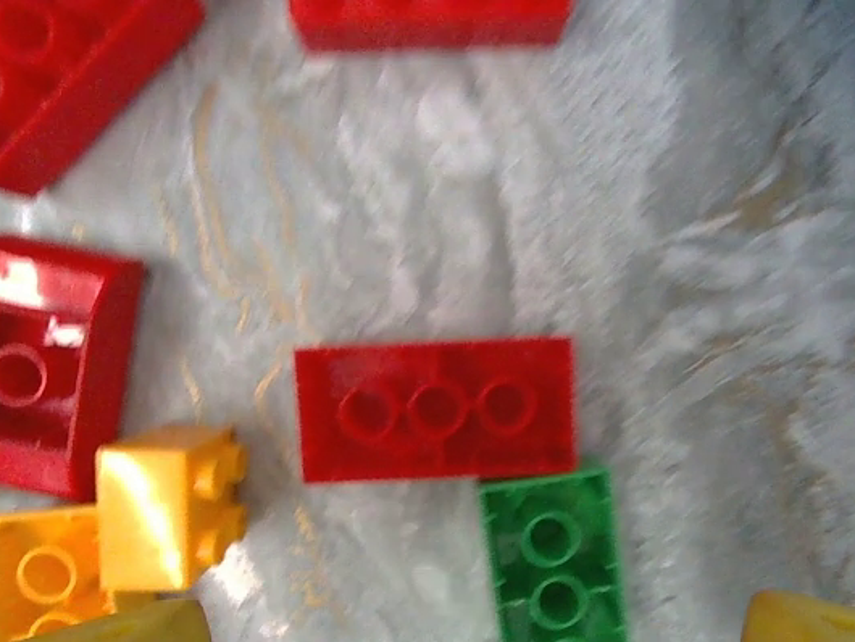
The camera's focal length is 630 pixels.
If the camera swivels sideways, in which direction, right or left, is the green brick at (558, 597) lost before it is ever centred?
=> left
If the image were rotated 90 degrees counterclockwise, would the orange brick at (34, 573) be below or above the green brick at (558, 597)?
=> below
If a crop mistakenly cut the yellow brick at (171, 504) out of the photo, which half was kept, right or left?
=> right
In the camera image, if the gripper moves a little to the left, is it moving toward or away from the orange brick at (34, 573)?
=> toward
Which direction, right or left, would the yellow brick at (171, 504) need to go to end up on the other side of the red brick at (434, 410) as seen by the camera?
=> right
